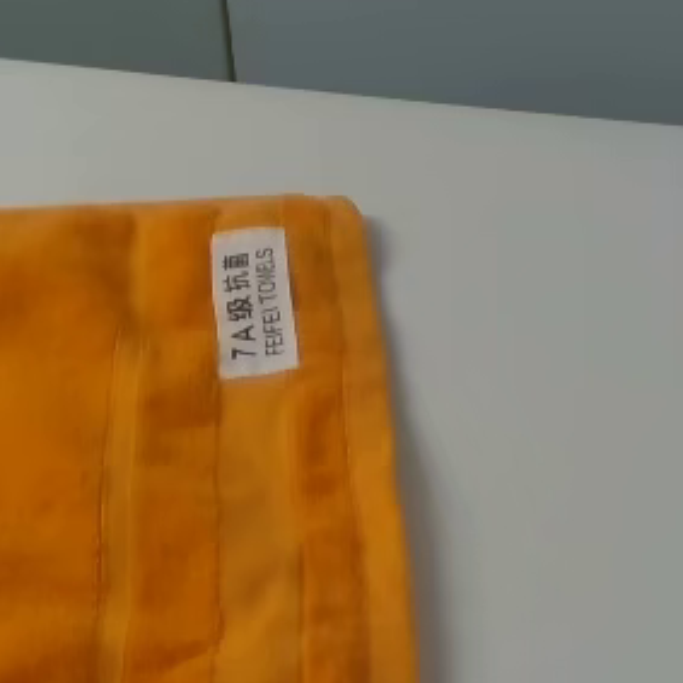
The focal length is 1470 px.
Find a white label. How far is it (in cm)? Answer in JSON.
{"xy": [252, 264], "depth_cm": 53.3}
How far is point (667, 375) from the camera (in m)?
0.510
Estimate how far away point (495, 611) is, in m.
0.445
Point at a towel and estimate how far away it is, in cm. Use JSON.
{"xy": [30, 590], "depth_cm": 44.0}
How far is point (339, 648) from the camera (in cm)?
42.7
